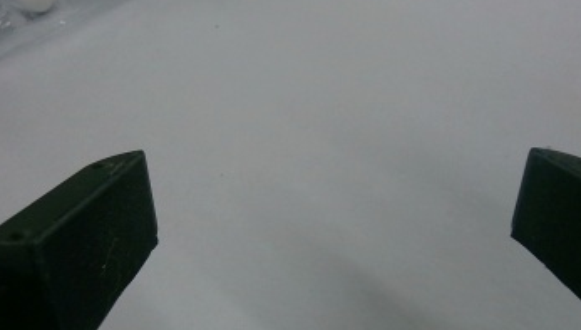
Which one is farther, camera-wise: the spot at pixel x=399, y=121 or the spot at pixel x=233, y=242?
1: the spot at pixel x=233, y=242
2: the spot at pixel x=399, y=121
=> 2
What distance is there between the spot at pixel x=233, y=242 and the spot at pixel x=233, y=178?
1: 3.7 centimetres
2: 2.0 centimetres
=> 1
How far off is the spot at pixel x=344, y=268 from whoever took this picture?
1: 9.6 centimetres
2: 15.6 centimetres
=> 2
